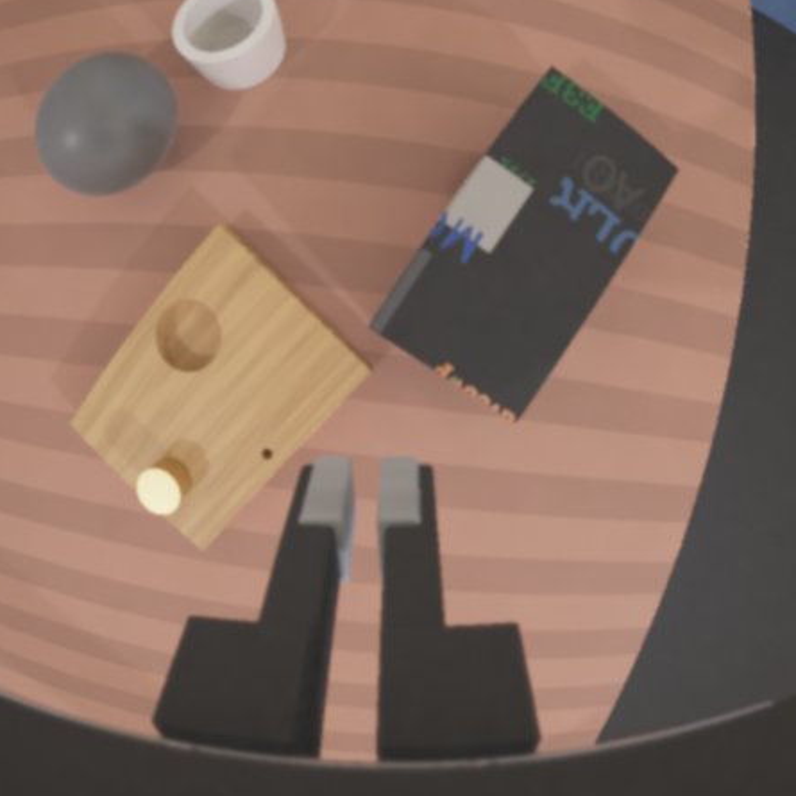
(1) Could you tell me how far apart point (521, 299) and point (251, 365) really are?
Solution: approx. 10.1 centimetres
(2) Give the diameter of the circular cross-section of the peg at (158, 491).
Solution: approx. 1.9 centimetres
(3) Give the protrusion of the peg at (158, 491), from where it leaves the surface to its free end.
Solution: approx. 1.5 centimetres
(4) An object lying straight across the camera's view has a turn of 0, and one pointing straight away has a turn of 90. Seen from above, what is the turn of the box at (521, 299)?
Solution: approx. 57°
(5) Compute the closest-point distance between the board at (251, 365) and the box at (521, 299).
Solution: approx. 1.2 centimetres
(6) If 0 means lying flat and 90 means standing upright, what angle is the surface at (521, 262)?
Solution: approx. 0°
